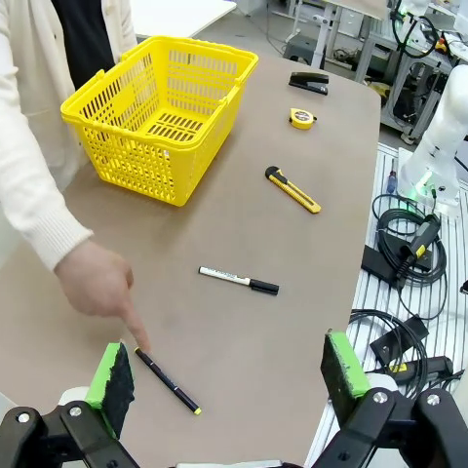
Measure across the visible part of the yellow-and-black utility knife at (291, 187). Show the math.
Physical span ≈ 13.9 cm
Endpoints: (267, 169), (320, 210)
Span in pixels = √((320 - 267)² + (210 - 169)²) = 67 px
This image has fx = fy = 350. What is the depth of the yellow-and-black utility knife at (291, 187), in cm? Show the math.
Depth = focal length × physical span / span in pixels = 350 × 13.9 / 67 = 72.6 cm
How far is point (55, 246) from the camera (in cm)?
40.4
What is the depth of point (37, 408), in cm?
43.7
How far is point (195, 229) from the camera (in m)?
0.640
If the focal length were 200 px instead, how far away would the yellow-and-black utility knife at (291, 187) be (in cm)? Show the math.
Depth = focal length × physical span / span in pixels = 200 × 13.9 / 67 = 41.5 cm
